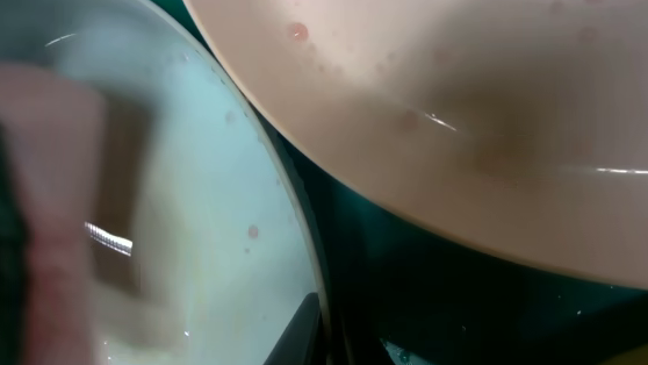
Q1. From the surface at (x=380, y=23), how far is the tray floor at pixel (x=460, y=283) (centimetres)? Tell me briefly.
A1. distance from the surface at (x=380, y=23) to the tray floor at pixel (x=460, y=283) is roughly 6.5 centimetres

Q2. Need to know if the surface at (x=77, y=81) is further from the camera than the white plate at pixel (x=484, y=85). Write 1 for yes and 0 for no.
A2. 1

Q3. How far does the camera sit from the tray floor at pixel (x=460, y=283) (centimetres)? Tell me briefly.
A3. The range from the camera to the tray floor at pixel (x=460, y=283) is 9.1 centimetres.

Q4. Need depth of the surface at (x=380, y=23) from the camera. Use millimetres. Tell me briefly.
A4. The surface at (x=380, y=23) is at a depth of 88 millimetres.

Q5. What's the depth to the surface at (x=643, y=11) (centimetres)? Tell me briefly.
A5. From where the picture was taken, the surface at (x=643, y=11) is about 6.7 centimetres away.

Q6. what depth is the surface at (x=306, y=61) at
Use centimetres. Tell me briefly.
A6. From the lens, the surface at (x=306, y=61) is about 9.2 centimetres away.

